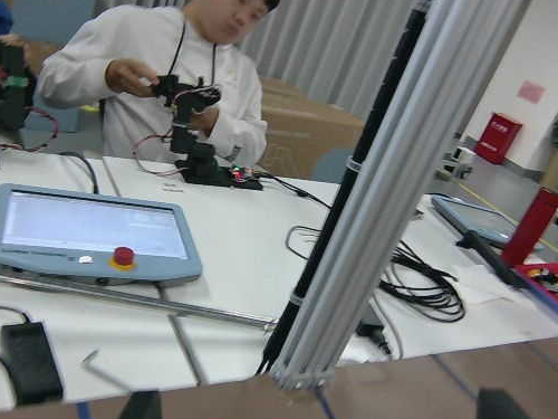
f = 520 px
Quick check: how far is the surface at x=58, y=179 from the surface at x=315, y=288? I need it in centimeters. roughly 48.7 centimeters
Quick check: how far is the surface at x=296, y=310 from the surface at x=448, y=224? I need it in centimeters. roughly 62.7 centimeters
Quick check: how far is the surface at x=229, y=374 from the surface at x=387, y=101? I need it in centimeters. roughly 33.8 centimeters
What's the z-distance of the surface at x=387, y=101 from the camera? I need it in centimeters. roughly 45.8 centimeters
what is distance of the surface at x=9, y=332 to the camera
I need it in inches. roughly 19.4 inches
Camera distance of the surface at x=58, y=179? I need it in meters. roughly 0.793 meters
